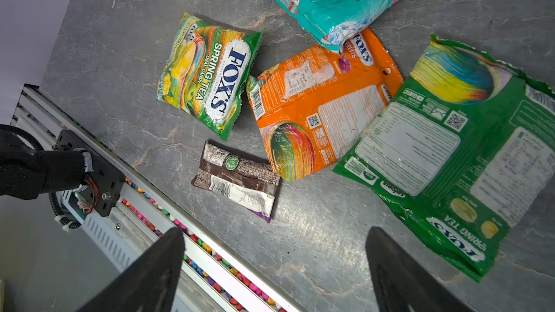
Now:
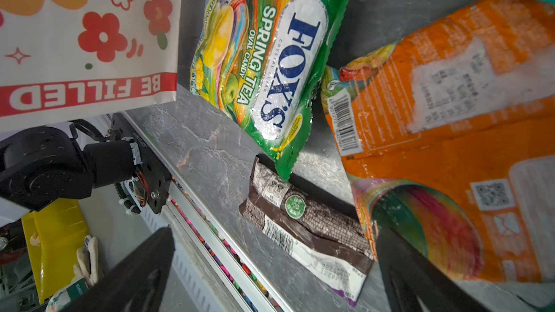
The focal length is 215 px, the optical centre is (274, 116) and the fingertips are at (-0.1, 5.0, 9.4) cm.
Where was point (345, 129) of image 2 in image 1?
[257, 104]
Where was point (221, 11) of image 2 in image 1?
[187, 45]
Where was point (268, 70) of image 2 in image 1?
[216, 78]
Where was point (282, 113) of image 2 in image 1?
[224, 103]
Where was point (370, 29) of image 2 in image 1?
[273, 59]
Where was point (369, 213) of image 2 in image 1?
[270, 146]
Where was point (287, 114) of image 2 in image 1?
[227, 104]
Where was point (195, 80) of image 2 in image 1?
[161, 89]
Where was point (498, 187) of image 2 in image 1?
[315, 117]
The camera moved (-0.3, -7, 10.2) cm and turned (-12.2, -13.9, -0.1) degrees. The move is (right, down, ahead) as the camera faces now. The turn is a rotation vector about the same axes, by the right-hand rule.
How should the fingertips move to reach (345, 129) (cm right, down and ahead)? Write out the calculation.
Same point in image 1: (257, 104)
Lens distortion: small
With the camera's turn undone = (257, 104) rotated by (12.2, 13.9, 0.1) degrees = (310, 56)
Shift in y = 56 - 129 = -73 px
Pixels from centre = 56 - 116 = -60 px
Depth = (focal length * move down - pixels from centre * move ahead) / shift = (215 * (-7) - (-60) * 10.2) / (-73) = (-1505 - (-612)) / (-73) = -893 / (-73) = 12.2 cm
Right of the camera = (x - centre x) * depth / focal length = (345 - 274) * 12.2 / 215 = 4.0 cm
Down from the camera = (y - centre y) * depth / focal length = (129 - 116) * 12.2 / 215 = 0.7 cm
From the fingertips = (right, down, depth) - fingertips = (4.0, 0.7, 12.2) - (-0.1, 5.0, 9.4) = (4.1, -4.3, 2.8) cm
Between the fingers? no
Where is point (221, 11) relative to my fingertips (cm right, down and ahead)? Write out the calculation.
Same point in image 1: (187, 45)
Lens distortion: small
With the camera's turn undone = (187, 45) rotated by (12.2, 13.9, 0.1) degrees = (238, -4)
Shift in x = 238 - 221 = 17 px
Pixels from centre = 238 - 274 = -36 px
Depth = (focal length * move right - pixels from centre * move ahead) / shift = (215 * (-0.3) - (-36) * 10.2) / 17 = (-64.5 - (-367.2)) / 17 = 302.7 / 17 = 17.8 cm
Right of the camera: about -4.4 cm
Down from the camera: about -8.1 cm
From the fingertips = (right, down, depth) - fingertips = (-4.4, -8.1, 17.8) - (-0.1, 5.0, 9.4) = (-4.3, -13.1, 8.4) cm
Between the fingers? no
